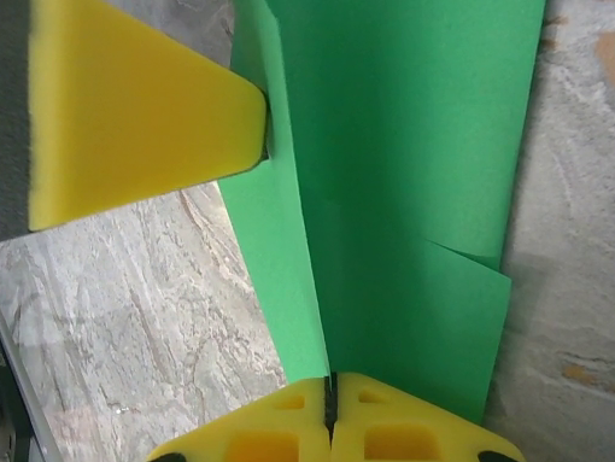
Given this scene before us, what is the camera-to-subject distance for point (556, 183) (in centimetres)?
7.2

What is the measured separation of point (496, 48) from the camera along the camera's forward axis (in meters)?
0.076

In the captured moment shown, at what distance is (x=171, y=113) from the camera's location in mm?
75

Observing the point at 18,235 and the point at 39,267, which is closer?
the point at 18,235

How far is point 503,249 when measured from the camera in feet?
0.259

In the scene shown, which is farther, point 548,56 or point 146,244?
point 146,244

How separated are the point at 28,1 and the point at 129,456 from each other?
0.624 ft

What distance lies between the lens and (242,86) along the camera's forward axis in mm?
83

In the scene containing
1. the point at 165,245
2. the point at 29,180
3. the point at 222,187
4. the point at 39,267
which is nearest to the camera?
the point at 29,180

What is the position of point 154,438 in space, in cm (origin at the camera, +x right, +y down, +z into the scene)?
(-5.8, 7.9, 18.2)

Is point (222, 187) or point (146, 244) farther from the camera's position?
point (146, 244)

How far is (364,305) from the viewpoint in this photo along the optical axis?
0.327 ft

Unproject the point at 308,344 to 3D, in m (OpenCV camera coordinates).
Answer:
(0.000, 0.028, 0.115)

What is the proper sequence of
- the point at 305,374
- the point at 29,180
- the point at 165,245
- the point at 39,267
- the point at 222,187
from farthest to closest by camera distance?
the point at 39,267 → the point at 165,245 → the point at 222,187 → the point at 305,374 → the point at 29,180

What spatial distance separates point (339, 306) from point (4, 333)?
0.398 m

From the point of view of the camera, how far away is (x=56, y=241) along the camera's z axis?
0.283 meters

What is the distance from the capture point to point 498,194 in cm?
7.8

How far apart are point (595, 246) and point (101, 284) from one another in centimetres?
21.1

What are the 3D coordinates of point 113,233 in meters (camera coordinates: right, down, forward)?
(-0.086, 0.001, 0.213)

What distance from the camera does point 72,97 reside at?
65 mm

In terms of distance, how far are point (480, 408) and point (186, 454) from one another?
0.049 m

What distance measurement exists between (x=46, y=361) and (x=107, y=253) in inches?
5.17

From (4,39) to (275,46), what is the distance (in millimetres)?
60
